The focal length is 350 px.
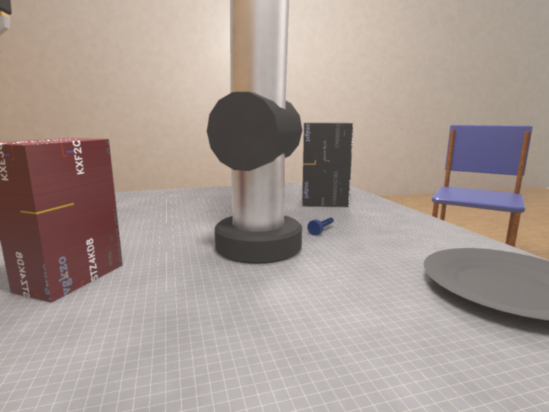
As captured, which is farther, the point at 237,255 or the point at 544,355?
the point at 237,255

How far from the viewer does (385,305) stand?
0.34 metres

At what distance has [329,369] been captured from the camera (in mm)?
255

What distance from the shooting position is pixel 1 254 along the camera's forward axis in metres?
0.47

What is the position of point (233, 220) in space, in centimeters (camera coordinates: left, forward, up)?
(5.4, 47.0, -1.9)

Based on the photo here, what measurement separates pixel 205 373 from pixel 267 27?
0.35 metres

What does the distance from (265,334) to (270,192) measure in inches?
7.53

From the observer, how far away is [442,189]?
7.233 ft

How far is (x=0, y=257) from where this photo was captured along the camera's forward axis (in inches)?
17.95

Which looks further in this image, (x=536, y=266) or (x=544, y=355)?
(x=536, y=266)

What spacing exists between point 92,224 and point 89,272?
5.3cm

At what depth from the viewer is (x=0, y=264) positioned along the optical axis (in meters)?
0.43

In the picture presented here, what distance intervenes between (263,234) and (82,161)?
0.21m

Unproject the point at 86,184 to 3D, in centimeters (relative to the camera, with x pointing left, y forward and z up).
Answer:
(19.7, 37.0, 2.3)

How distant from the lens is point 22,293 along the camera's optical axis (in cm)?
35.6

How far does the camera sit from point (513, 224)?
5.881 ft

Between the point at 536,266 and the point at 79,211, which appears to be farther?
the point at 536,266
